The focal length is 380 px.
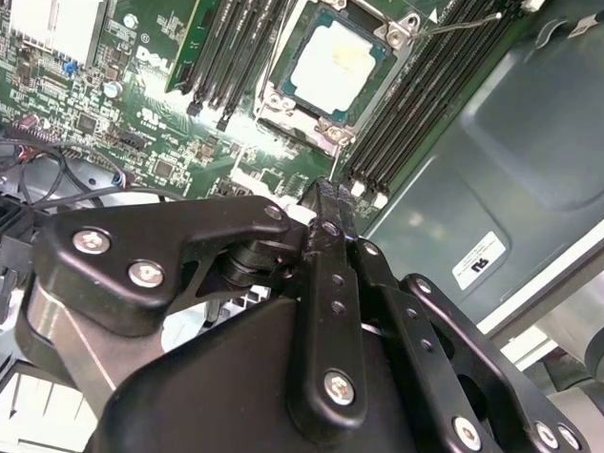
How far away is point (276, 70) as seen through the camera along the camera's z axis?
9.45 inches

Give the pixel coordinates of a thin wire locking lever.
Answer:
[463,26]

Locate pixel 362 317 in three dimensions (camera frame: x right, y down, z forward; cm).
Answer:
(1.7, 2.6, 10.7)

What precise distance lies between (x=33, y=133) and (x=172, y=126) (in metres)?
0.098

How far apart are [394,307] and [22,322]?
3.23 inches

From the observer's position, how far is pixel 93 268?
0.064 meters

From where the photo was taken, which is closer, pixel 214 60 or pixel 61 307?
pixel 61 307

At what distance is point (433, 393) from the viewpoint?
2.79 inches

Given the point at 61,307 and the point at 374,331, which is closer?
the point at 61,307

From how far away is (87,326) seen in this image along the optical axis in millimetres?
66

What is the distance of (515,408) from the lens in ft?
0.276

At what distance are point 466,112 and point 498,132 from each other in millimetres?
41

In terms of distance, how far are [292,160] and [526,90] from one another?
0.498ft

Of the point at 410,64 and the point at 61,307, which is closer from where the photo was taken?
the point at 61,307

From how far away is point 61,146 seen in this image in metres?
0.268

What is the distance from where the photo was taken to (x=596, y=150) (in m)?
0.158

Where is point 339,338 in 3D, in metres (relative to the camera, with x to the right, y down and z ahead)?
(0.007, 0.022, 0.074)

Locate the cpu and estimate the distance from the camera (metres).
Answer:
(339, 63), 0.233 metres

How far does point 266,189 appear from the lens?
11.44 inches
